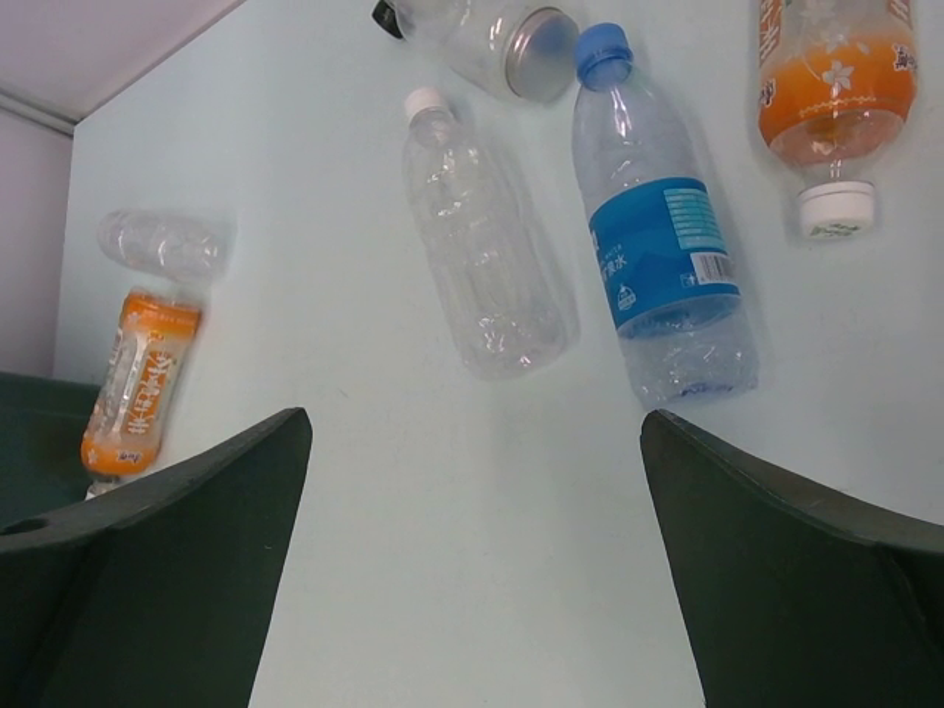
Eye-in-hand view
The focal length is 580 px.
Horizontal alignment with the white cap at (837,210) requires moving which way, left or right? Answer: Right.
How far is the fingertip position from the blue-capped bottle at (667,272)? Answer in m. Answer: 0.16 m.
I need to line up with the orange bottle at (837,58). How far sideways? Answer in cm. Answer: Right: 15 cm.
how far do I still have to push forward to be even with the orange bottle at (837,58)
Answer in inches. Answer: 7 in.
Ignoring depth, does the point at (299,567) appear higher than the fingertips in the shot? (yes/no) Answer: No.
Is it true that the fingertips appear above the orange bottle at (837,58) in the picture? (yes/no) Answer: No.
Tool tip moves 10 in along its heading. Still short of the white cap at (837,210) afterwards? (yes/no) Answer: No.
